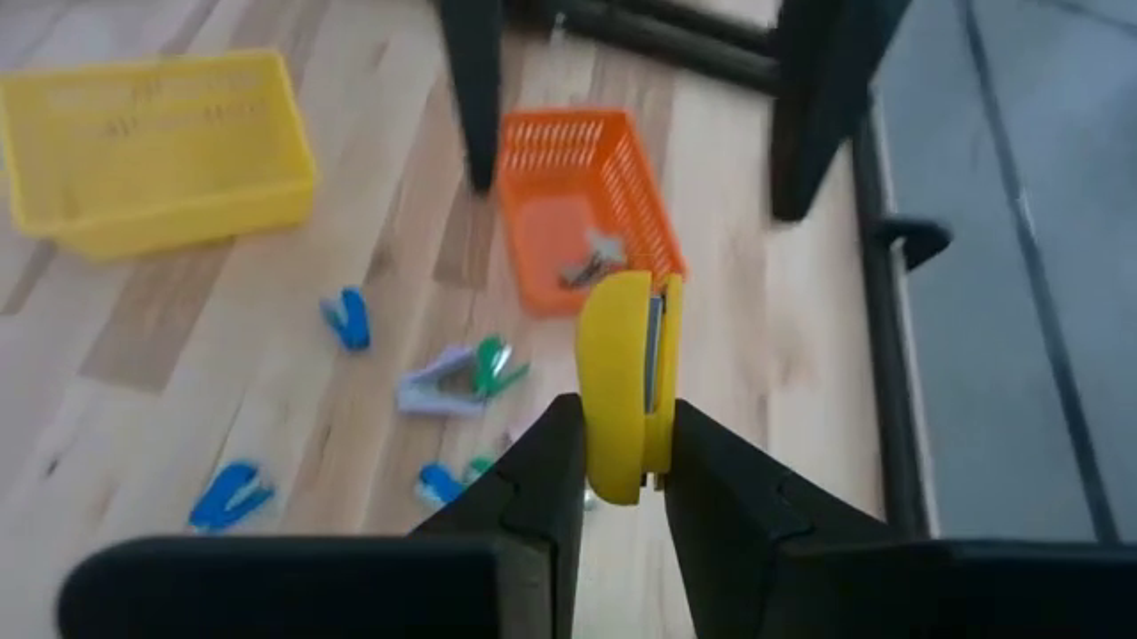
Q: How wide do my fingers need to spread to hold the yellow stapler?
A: Probably around 1.6 cm.
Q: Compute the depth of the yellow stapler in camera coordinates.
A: 9.4 cm from the camera.
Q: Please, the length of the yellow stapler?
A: Approximately 3.8 cm.
